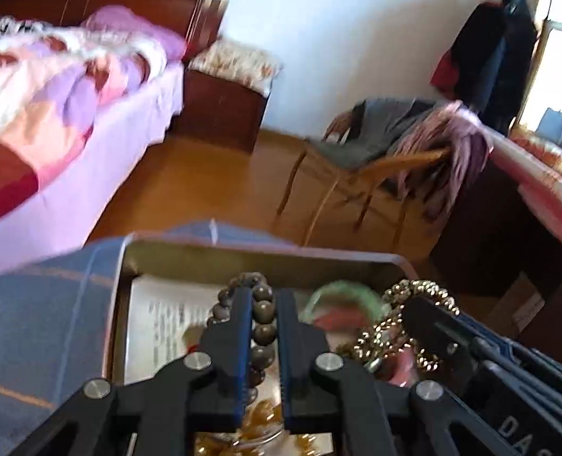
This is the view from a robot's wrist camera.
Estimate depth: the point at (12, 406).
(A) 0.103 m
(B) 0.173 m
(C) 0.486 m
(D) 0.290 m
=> A
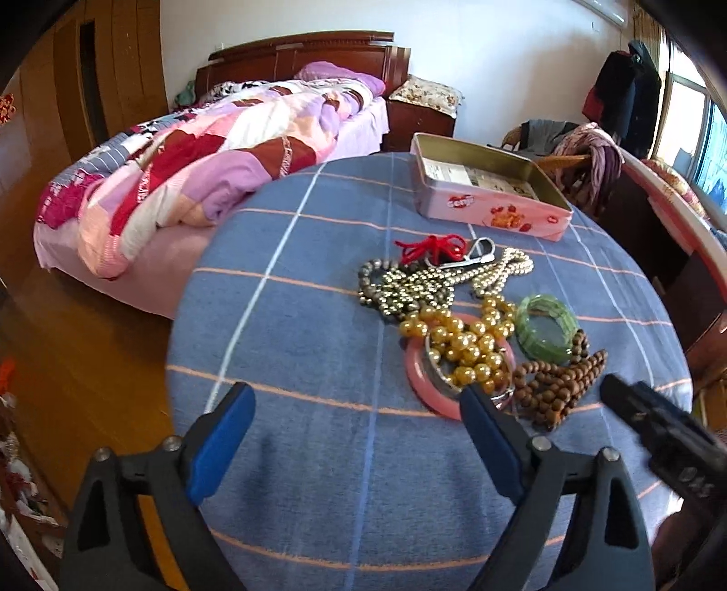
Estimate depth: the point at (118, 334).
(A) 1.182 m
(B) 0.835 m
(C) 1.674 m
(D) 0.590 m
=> B
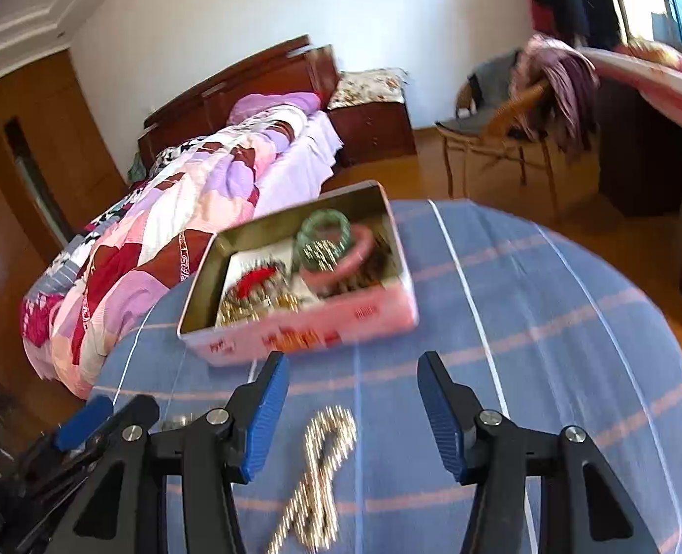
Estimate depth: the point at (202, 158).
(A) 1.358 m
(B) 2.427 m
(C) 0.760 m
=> A
